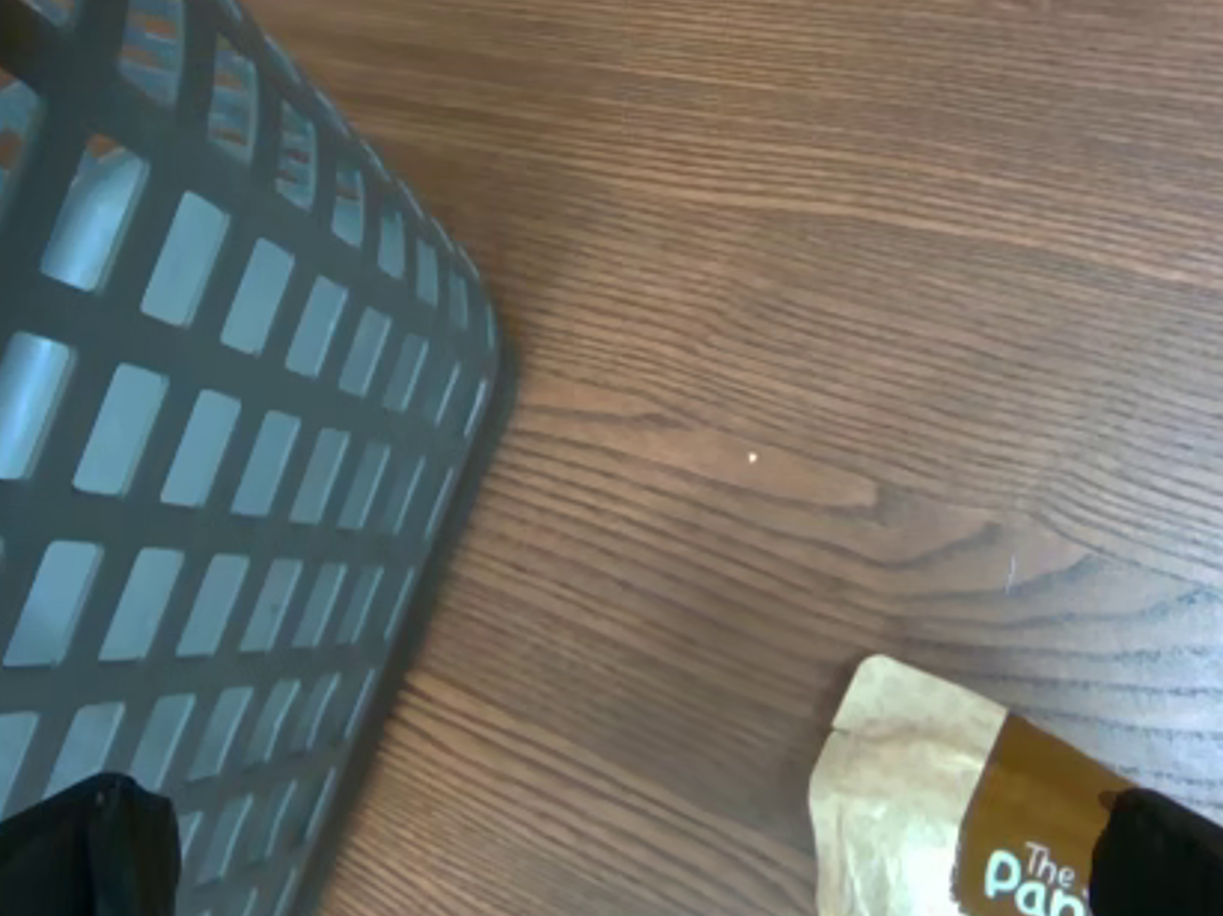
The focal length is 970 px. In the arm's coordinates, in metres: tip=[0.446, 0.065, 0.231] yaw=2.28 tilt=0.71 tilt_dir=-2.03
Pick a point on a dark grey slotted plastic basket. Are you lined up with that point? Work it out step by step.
Dark grey slotted plastic basket: at (96, 370)
Where the gripper would land if lowered vertically: (842, 726)
Gap right in the image: about -0.114 m
Gap up in the image: about 0.070 m
Image right, in the arm's axes = (cos(yaw), sin(yaw)) = (cos(2.28), sin(2.28)) = (-0.651, 0.759)
Image up, in the arm's axes = (-sin(yaw), cos(yaw)) = (-0.759, -0.651)
Move = gap right * image right + gap up * image up = -0.114 * (-0.651, 0.759) + 0.070 * (-0.759, -0.651) = (0.021, -0.132) m
New position = tip + move = (0.446, 0.065) + (0.021, -0.132) = (0.467, -0.067) m
Distance to move = sqrt(0.021^2 + (-0.132)^2) = 0.134 m
Lined up (within 0.02 m)? 0.134 >= 0.02, so no
